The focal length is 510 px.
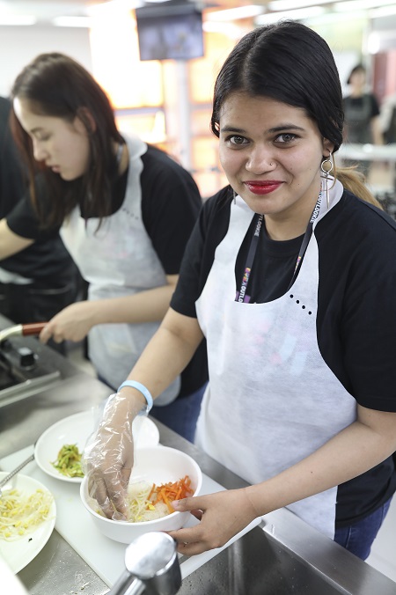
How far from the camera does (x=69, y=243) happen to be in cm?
172

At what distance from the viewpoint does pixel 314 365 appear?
0.92 m

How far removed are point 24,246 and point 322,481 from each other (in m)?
1.41

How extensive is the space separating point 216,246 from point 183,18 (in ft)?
10.9

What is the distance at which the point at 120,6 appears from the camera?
161 inches

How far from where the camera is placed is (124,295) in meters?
1.66

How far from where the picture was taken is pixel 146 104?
6230mm

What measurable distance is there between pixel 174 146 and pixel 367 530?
5898mm

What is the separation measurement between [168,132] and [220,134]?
19.5 feet

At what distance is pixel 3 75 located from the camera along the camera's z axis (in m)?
5.45

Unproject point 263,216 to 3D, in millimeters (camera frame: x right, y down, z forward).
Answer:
(136, -167, 1065)

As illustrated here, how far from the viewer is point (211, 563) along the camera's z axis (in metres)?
0.94

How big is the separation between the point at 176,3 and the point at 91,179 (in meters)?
3.01

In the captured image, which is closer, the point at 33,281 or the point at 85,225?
the point at 85,225

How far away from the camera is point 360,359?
2.78ft

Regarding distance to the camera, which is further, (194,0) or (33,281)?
(194,0)

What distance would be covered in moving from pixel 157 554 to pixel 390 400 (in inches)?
20.1

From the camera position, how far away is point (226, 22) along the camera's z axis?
19.8ft

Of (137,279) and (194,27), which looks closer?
(137,279)

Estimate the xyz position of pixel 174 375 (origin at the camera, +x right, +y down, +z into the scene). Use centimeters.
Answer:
(-6, 19, 123)

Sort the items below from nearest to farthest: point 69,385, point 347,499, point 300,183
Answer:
1. point 300,183
2. point 347,499
3. point 69,385

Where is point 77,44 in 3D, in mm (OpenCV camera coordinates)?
(-1406, -2962, 6000)

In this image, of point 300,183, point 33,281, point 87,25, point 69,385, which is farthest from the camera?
point 87,25
